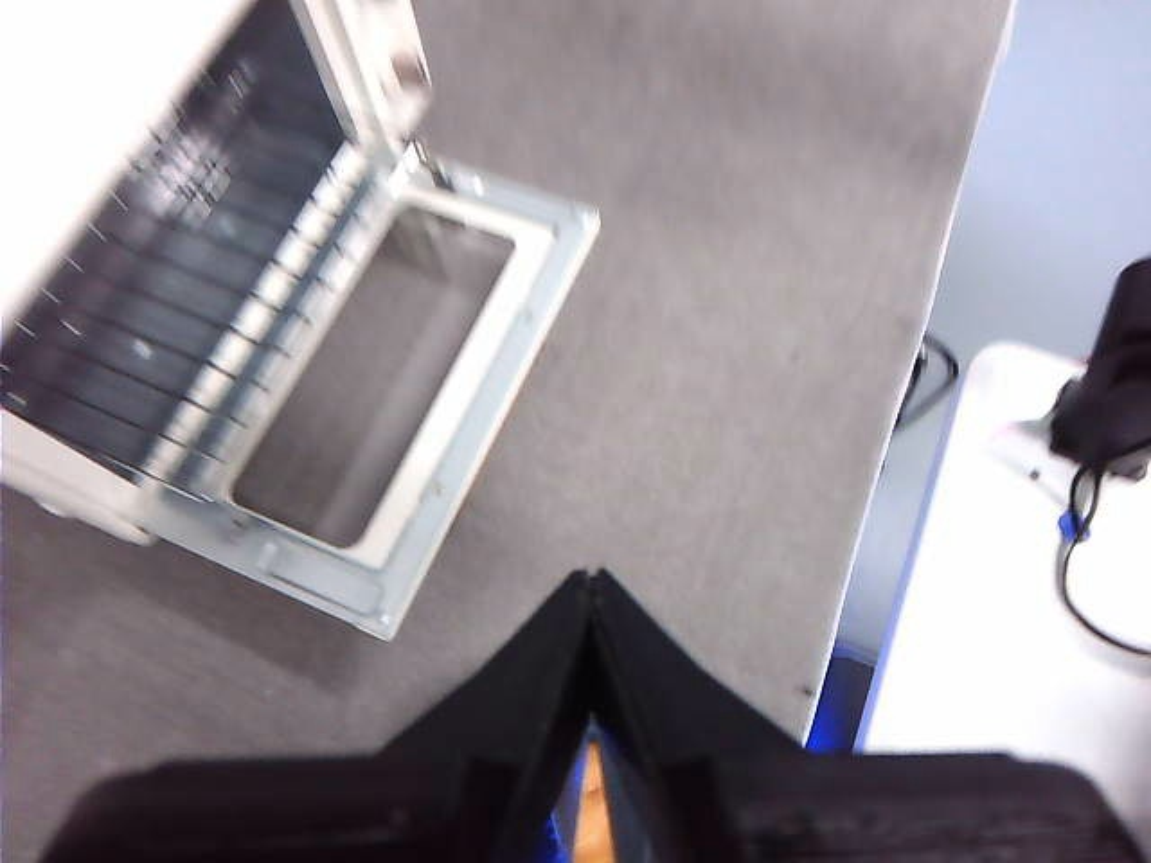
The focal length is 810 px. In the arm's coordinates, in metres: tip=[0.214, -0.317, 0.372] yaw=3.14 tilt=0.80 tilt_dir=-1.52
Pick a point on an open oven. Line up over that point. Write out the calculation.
Open oven: pixel (180, 326)
Going straight down, the gripper lands at: (632, 765)
Gap right in the image ≈ -0.239 m
Gap up in the image ≈ 0.222 m
Image right, in the arm's axes = (cos(yaw), sin(yaw)) = (cos(3.14), sin(3.14)) = (-1.000, 0.002)
Image up, in the arm's axes = (-sin(yaw), cos(yaw)) = (-0.002, -1.000)
Move = gap right × image right + gap up × image up = -0.239 × (-1.000, 0.002) + 0.222 × (-0.002, -1.000) = (0.239, -0.222) m
Goal = tip + move = (0.214, -0.317) + (0.239, -0.222) = (0.453, -0.539) m
Distance to move = √(0.239² + (-0.222)²) = 0.326 m
Lined up already (within 0.02 m)? 0.326 ≥ 0.02, so no
